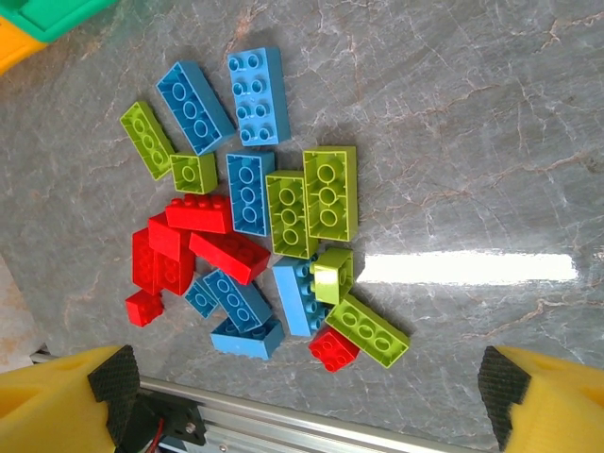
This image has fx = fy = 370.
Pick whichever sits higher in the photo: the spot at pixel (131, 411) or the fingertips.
the fingertips
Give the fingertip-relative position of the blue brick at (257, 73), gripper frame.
left: 3.4cm, then up: 5.5cm, then forward: 20.1cm
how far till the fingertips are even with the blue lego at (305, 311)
~16.3cm
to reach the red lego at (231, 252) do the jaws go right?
nope
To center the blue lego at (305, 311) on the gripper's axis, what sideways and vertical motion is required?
left: 0.1cm, then down: 11.8cm
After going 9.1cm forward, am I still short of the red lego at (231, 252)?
yep
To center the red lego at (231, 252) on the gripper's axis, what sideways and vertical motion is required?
left: 6.3cm, then down: 8.5cm
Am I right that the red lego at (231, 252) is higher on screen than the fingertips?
yep
